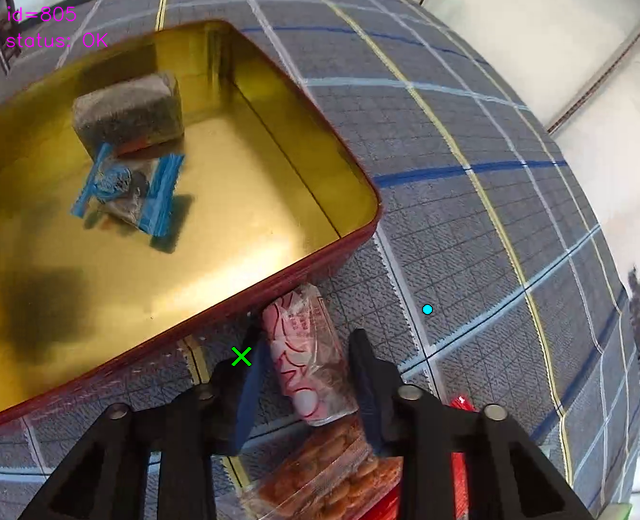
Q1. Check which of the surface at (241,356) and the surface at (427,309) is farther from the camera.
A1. The surface at (427,309).

